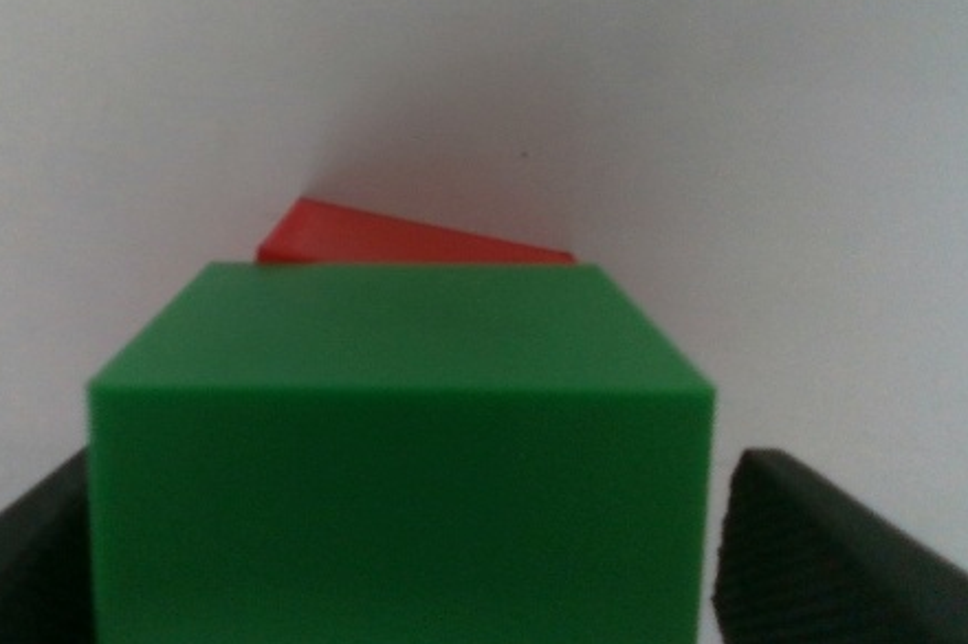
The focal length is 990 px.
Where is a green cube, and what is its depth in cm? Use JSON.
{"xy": [399, 451], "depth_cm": 8.8}
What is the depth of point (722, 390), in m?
0.174
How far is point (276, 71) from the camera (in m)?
0.167
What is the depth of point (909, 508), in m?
0.177
